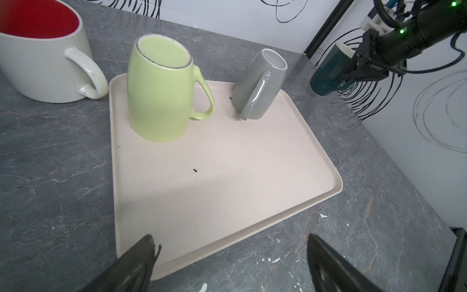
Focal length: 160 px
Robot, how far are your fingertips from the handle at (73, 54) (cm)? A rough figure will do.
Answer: about 24 centimetres
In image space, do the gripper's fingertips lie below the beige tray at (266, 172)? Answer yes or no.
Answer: yes
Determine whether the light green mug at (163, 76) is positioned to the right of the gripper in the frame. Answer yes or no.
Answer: no
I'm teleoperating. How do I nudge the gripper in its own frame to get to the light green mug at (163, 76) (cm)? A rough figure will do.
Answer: 7 centimetres left / 7 centimetres up / 12 centimetres forward
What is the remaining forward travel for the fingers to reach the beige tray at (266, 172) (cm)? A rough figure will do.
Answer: about 17 centimetres
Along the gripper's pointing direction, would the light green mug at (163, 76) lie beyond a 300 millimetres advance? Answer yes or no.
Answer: no
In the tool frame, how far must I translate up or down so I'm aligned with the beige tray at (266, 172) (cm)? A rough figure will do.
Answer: 8 centimetres down
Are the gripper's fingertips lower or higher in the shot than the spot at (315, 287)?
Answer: higher
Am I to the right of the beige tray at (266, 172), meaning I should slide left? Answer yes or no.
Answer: no
